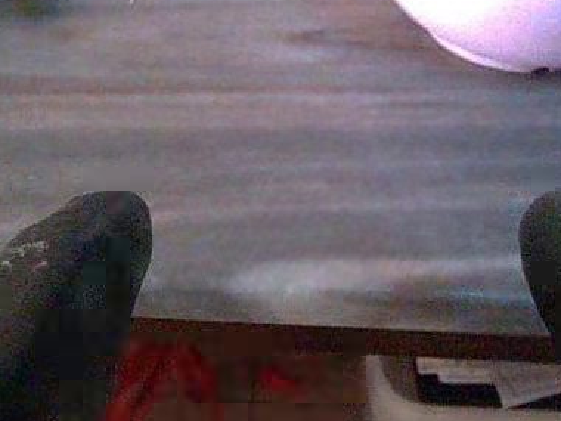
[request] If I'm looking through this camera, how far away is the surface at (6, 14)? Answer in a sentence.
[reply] The surface at (6, 14) lies at roughly 23.1 centimetres from the camera.
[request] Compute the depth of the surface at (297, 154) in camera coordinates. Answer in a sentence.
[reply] The surface at (297, 154) is at a depth of 18.1 centimetres.
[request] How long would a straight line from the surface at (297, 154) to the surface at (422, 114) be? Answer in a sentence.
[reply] The surface at (297, 154) and the surface at (422, 114) are 4.7 centimetres apart.
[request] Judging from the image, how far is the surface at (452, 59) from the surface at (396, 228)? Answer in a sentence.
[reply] As the crow flies, the surface at (452, 59) to the surface at (396, 228) is 9.1 centimetres.
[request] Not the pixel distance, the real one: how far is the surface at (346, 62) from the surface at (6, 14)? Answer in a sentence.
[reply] distance from the surface at (346, 62) to the surface at (6, 14) is roughly 13.2 centimetres
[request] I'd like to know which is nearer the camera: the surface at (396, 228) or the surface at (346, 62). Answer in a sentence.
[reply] Out of the surface at (396, 228) and the surface at (346, 62), closest to the camera is the surface at (396, 228).
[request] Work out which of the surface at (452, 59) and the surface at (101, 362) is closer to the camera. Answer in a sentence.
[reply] Weighing the surface at (452, 59) against the surface at (101, 362) for camera distance, the nearer is the surface at (101, 362).
